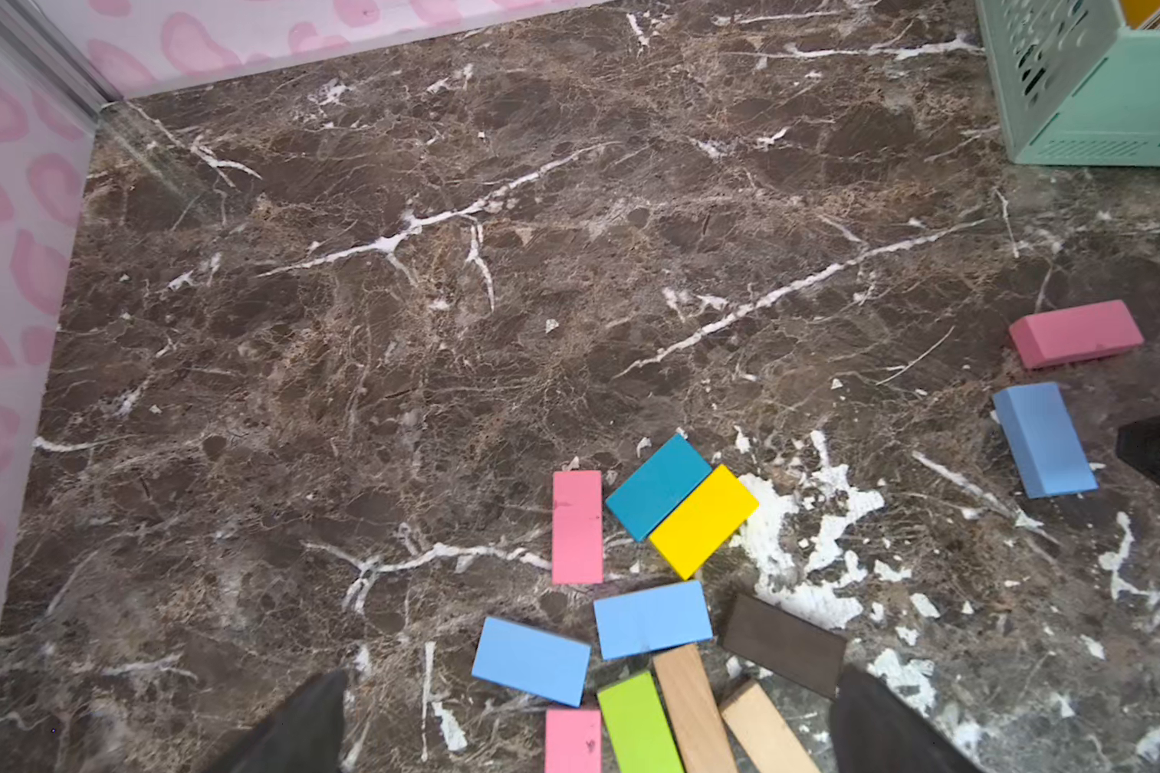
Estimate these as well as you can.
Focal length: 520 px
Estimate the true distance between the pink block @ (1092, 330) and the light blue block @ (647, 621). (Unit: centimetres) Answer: 31.6
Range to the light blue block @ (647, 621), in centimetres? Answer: 27.9
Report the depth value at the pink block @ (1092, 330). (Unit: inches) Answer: 12.3
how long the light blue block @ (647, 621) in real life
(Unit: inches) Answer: 2.4
